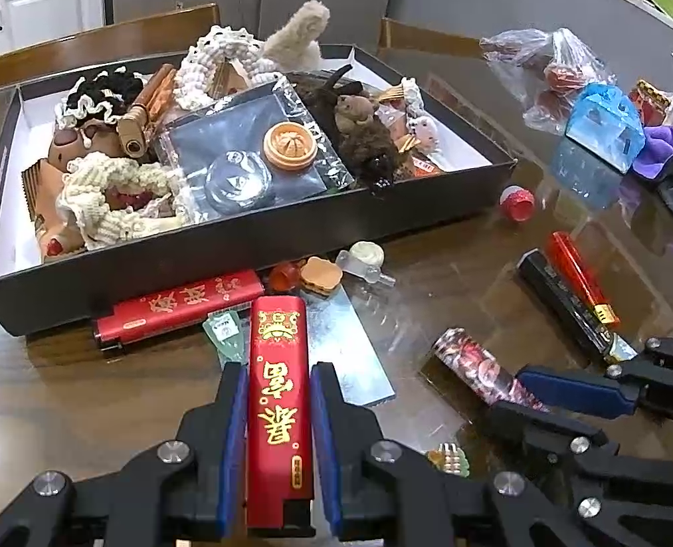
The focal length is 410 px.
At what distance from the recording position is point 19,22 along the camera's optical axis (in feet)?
3.04

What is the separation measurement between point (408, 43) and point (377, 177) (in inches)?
19.44

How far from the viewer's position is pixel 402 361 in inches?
7.48

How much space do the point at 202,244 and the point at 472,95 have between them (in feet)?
1.38

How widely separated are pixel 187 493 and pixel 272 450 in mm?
40

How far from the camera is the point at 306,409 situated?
116mm

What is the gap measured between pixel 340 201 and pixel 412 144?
0.182ft

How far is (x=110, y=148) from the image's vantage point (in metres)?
0.17

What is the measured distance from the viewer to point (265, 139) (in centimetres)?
17.9

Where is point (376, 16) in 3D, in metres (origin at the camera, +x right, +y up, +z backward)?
(0.167, 0.883, -1.216)

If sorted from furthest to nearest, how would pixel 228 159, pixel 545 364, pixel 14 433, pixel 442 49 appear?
pixel 442 49 > pixel 545 364 > pixel 228 159 > pixel 14 433

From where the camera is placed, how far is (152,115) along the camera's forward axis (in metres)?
0.18

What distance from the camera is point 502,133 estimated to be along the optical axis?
393 mm

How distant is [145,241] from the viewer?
0.480ft

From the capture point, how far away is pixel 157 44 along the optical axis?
17.28 inches

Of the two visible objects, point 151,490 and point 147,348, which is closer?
point 151,490

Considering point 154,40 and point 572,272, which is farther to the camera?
point 154,40

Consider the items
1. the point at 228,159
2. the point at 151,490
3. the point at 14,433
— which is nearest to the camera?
the point at 151,490

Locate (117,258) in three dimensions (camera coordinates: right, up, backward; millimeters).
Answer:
(-86, 6, -144)

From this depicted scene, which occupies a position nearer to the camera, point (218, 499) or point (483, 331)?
point (218, 499)

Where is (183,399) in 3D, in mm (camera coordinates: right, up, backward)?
(-62, -53, -154)

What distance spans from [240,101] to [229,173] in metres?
0.04

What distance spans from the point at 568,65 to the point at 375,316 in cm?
66.2
